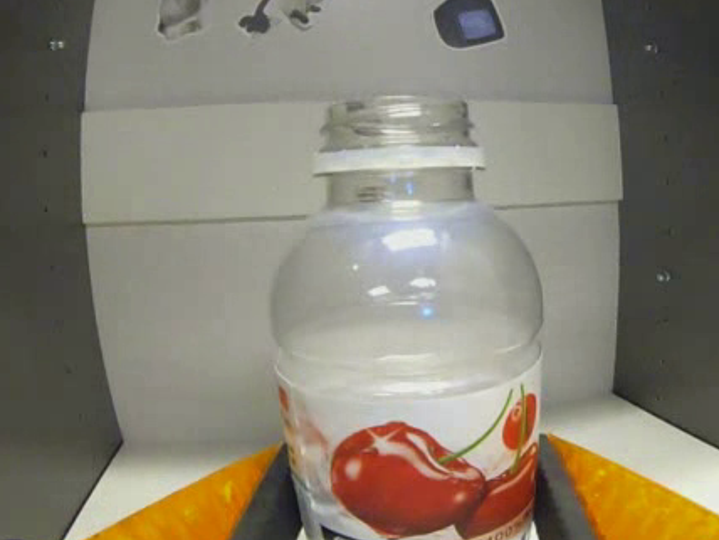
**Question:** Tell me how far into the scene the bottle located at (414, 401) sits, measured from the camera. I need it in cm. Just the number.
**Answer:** 10.2

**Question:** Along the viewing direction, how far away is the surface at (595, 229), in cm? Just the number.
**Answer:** 33.1

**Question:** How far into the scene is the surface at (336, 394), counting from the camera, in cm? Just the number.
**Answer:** 10.6

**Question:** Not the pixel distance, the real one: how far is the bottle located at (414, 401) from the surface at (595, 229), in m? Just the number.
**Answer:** 0.277

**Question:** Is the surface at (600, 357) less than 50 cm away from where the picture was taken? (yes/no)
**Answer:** Yes

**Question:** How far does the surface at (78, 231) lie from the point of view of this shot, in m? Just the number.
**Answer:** 0.291

